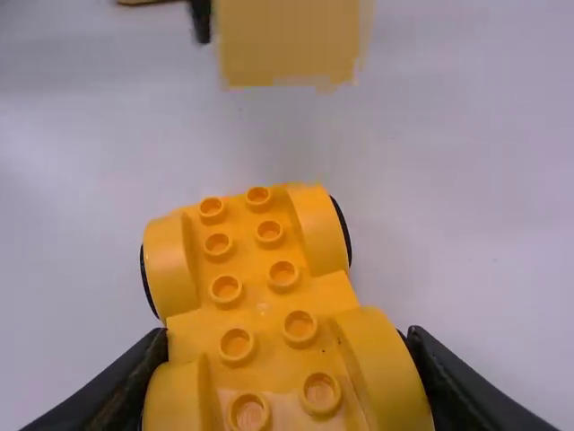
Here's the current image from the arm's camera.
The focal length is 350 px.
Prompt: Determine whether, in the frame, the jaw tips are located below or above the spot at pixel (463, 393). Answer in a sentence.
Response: The jaw tips appear above the spot at pixel (463, 393) in the frame.

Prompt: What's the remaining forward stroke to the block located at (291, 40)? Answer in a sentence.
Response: Looking down the gripper's axis, the fingertips are behind the block located at (291, 40) by 0.017 meters.

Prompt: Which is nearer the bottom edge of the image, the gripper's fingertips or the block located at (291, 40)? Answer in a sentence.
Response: The gripper's fingertips are closer to the bottom edge than the block located at (291, 40).

